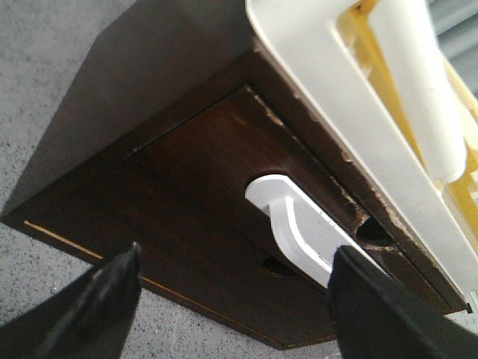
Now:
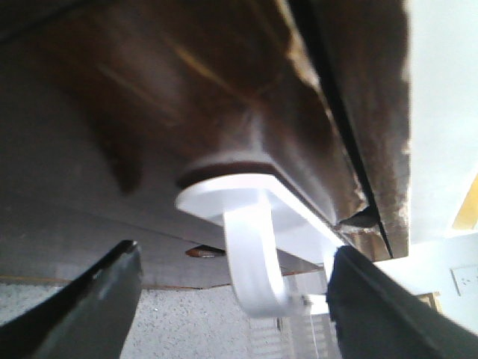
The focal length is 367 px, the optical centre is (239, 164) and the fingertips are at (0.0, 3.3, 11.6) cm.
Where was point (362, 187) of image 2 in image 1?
[347, 192]
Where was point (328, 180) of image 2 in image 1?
[319, 181]
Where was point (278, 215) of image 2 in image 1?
[301, 208]
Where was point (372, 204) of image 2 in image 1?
[366, 211]
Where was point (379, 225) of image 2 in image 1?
[394, 242]
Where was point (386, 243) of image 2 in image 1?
[419, 271]
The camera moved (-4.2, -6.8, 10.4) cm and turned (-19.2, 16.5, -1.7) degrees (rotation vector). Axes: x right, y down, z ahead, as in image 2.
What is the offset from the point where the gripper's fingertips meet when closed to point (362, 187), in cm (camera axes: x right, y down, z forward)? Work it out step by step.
In image 1: (347, 192)
Lens distortion: small
Corrected for the turn = (347, 192) rotated by (19.2, -16.5, 1.7) degrees = (240, 69)
Shift in x = 240 - 362 = -122 px
Pixels from centre = 240 - 239 = 1 px
Depth = (focal length * move right - pixels from centre * move ahead) / shift = (367 * (-4.2) - 1 * 10.4) / (-122) = (-1541.4 - 10.4) / (-122) = -1551.8 / (-122) = 12.7 cm
Right of the camera = (x - centre x) * depth / focal length = (362 - 239) * 12.7 / 367 = 4.3 cm
Down from the camera = (y - centre y) * depth / focal length = (187 - 164) * 12.7 / 367 = 0.8 cm
Offset = (right, down, depth) - fingertips = (4.3, 0.8, 12.7) - (0.0, 3.3, 11.6) = (4.3, -2.5, 1.1) cm
If I closed now, would that point be between the fingertips? no
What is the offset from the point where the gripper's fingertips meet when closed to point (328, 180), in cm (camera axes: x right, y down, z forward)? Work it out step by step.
In image 1: (319, 181)
Lens distortion: small
Corrected for the turn = (319, 181) rotated by (19.2, -16.5, 1.7) degrees = (213, 56)
Shift in y = 56 - 180 = -124 px
Pixels from centre = 56 - 164 = -108 px
Depth = (focal length * move down - pixels from centre * move ahead) / shift = (367 * (-6.8) - (-108) * 10.4) / (-124) = (-2495.6 - (-1123.2)) / (-124) = -1372.4 / (-124) = 11.1 cm
Right of the camera = (x - centre x) * depth / focal length = (328 - 239) * 11.1 / 367 = 2.7 cm
Down from the camera = (y - centre y) * depth / focal length = (180 - 164) * 11.1 / 367 = 0.5 cm
Offset = (right, down, depth) - fingertips = (2.7, 0.5, 11.1) - (0.0, 3.3, 11.6) = (2.7, -2.8, -0.5) cm
If I closed now, would that point be between the fingertips? no
